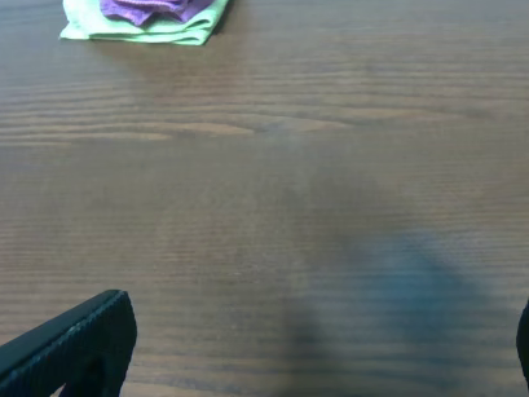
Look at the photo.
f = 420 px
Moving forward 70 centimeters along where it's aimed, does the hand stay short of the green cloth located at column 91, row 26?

no

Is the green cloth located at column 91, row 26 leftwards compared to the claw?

yes

